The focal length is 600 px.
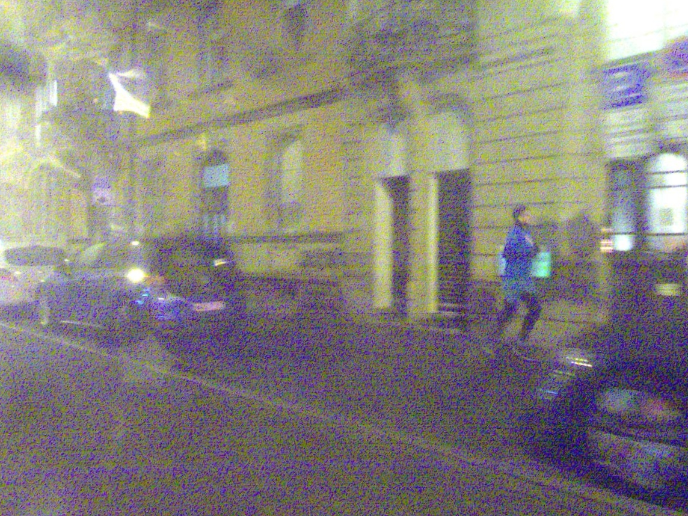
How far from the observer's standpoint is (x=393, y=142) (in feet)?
34.1

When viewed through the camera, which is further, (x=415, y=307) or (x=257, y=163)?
(x=257, y=163)

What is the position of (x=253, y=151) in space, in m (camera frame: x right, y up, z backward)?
(-1.93, 2.24, -13.12)

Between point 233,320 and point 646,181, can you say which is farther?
point 233,320

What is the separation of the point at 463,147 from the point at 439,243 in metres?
1.70

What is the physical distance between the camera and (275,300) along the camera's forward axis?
41.9 ft

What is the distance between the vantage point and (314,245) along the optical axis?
38.0 ft

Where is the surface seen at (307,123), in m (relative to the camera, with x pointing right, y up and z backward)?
(-0.70, 2.54, -11.74)

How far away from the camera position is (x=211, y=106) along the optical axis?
47.3 feet

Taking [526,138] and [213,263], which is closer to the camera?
[526,138]

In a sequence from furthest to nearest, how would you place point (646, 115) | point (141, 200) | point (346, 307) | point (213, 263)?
point (141, 200)
point (346, 307)
point (213, 263)
point (646, 115)

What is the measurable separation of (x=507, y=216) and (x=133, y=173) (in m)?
13.1

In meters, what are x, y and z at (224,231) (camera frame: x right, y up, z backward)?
(-2.77, 0.61, -14.32)

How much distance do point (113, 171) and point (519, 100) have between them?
13.3m

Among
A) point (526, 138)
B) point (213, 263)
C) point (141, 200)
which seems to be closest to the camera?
point (526, 138)

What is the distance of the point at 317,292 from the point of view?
11490 mm

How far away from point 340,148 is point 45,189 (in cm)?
1521

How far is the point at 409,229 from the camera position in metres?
11.4

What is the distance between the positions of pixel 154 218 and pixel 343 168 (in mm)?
7866

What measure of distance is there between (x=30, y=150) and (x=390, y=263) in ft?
51.3

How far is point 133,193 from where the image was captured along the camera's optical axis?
682 inches

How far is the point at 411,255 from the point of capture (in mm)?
9698

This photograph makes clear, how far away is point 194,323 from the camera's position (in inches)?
340
